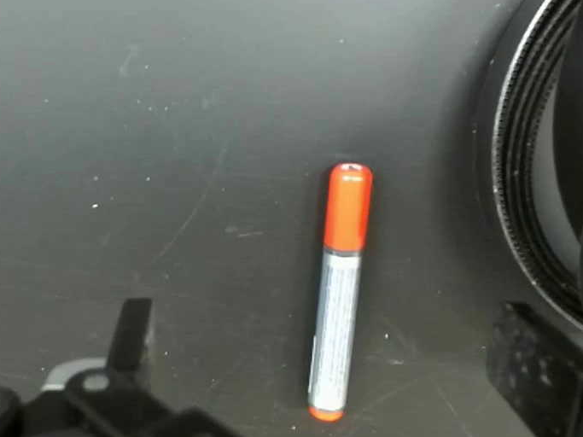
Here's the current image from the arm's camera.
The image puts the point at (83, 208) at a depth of 28 cm.
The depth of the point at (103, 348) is 31 cm.
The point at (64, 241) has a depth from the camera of 29 cm.
